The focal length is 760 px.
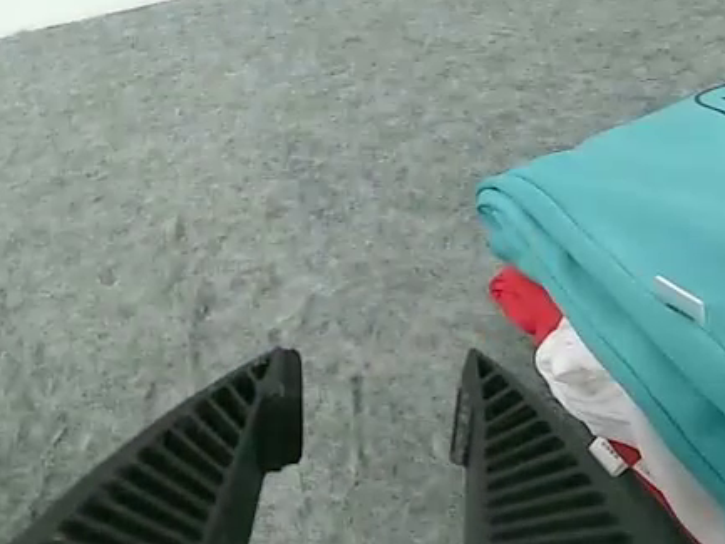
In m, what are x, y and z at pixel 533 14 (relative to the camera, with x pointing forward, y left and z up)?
(0.433, -0.097, 0.147)

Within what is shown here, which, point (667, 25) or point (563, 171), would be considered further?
point (667, 25)

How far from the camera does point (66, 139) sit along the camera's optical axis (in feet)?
1.525

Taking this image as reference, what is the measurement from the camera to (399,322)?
0.330 metres

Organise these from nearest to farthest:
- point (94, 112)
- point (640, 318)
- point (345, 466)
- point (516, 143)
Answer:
1. point (640, 318)
2. point (345, 466)
3. point (516, 143)
4. point (94, 112)

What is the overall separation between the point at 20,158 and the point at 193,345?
207 millimetres

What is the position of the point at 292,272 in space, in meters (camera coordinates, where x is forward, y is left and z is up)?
(0.360, 0.033, 0.000)

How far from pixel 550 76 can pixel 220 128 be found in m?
0.185

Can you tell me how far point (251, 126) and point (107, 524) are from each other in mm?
358

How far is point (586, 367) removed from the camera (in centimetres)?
23.9

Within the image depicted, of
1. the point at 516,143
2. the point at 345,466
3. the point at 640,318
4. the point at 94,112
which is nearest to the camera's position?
the point at 640,318

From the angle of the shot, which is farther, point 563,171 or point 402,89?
point 402,89

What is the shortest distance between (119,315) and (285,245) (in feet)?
0.288

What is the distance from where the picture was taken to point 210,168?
0.418m

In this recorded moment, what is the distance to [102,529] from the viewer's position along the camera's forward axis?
0.090m

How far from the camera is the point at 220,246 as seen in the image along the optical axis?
380mm

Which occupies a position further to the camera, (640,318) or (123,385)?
(123,385)

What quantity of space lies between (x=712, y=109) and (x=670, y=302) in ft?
0.344

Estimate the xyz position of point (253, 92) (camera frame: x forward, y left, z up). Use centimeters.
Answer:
(44.9, 6.5, 10.7)

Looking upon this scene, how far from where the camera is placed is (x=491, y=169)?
368 millimetres

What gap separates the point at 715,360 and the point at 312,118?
0.898ft

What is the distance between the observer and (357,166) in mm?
391

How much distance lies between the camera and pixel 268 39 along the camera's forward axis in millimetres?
478
